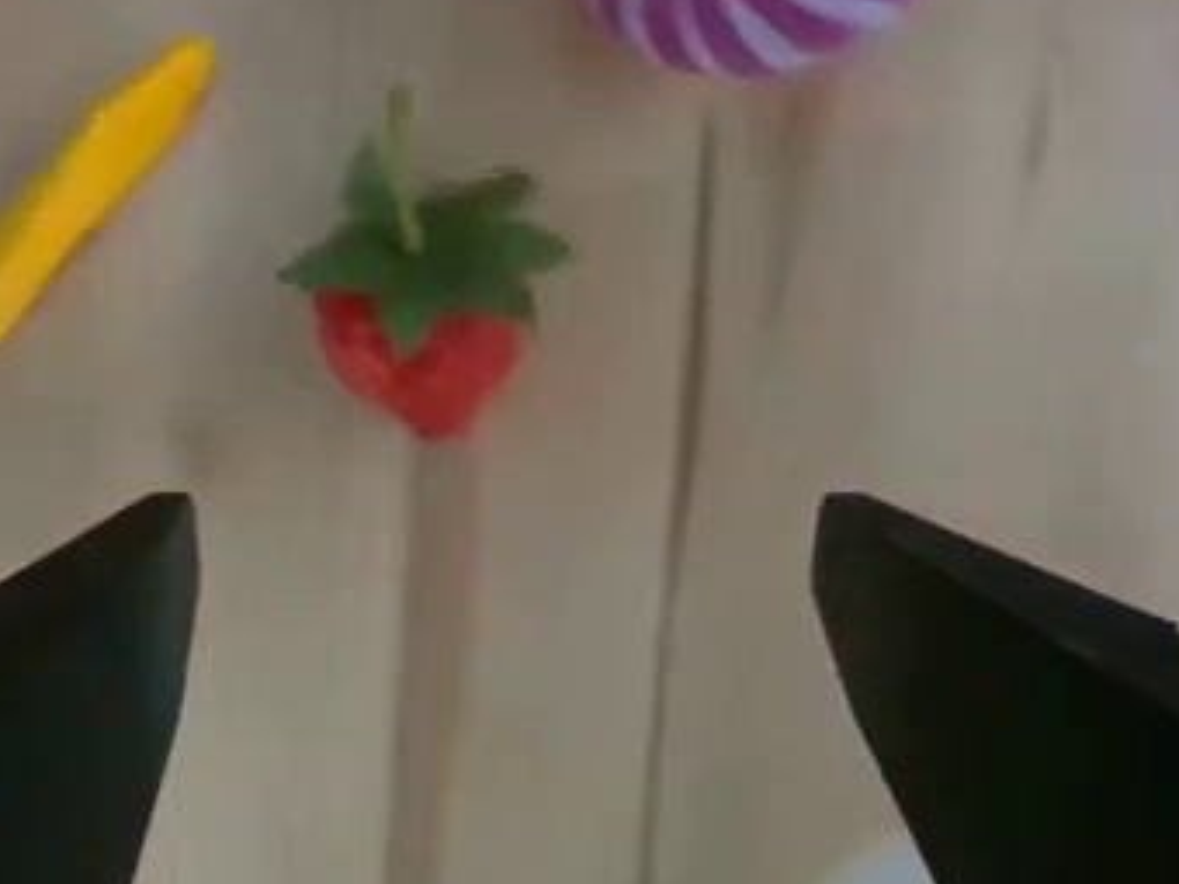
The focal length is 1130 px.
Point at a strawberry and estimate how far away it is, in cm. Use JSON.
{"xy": [417, 272], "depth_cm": 15.9}
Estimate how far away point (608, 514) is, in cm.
18.8
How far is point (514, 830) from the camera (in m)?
0.193
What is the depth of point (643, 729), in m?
0.192
